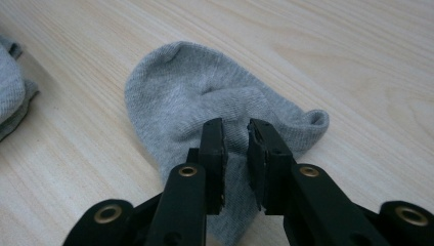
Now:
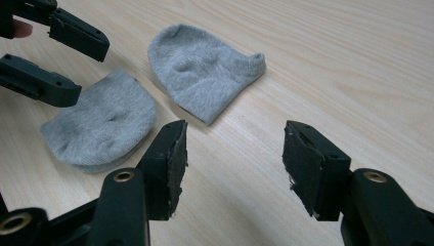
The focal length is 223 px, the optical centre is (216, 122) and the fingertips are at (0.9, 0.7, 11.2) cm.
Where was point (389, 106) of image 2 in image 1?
[331, 69]
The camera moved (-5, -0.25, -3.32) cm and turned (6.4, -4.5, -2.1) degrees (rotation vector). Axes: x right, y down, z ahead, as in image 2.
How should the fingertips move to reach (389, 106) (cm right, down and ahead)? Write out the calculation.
Match in image 1: (331, 69)
Lens distortion: small
Without the rotation = (331, 69) rotated by (-6.4, 4.5, 2.1) degrees = (353, 98)
Disparity in x = 353 - 389 = -36 px
Pixels from centre = 353 - 216 = 137 px
Depth = (focal length · move right - pixels from centre · move ahead) / disparity = (223 · (-5) - 137 · (-3.32)) / (-36) = (-1115 - (-454.84)) / (-36) = -660.16 / (-36) = 18.3 cm
Right of the camera ≈ 14.3 cm
Down from the camera ≈ -1.4 cm
From the fingertips = (right, down, depth) - fingertips = (14.3, -1.4, 18.3) - (0.9, 0.7, 11.2) = (13.4, -2.1, 7.1) cm
If I closed now, would that point be between the fingertips? no
